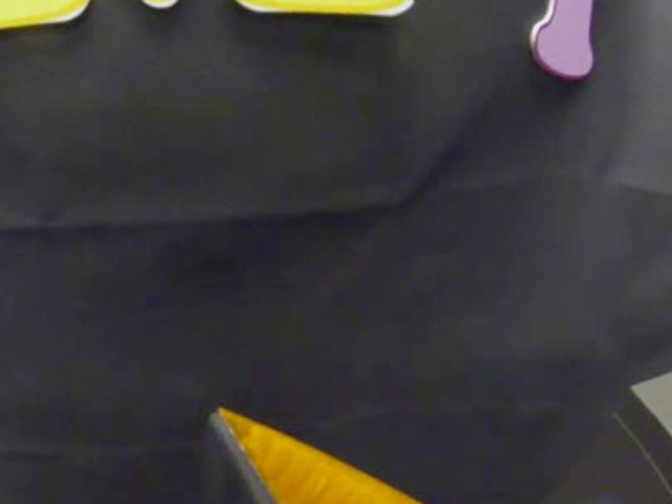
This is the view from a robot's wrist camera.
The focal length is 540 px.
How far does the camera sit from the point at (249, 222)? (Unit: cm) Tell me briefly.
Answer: Roughly 42 cm.
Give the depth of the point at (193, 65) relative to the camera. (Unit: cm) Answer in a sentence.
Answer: I'd estimate 35 cm.
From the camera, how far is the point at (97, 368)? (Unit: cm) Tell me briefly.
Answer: About 44 cm from the camera.
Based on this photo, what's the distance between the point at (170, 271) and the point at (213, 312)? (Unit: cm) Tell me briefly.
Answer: Just about 6 cm.
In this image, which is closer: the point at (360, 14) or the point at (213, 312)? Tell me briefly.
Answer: The point at (360, 14), by the look of it.
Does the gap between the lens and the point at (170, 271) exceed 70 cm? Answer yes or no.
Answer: No
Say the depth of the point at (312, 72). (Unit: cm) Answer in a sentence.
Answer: The camera is 39 cm from the point at (312, 72).
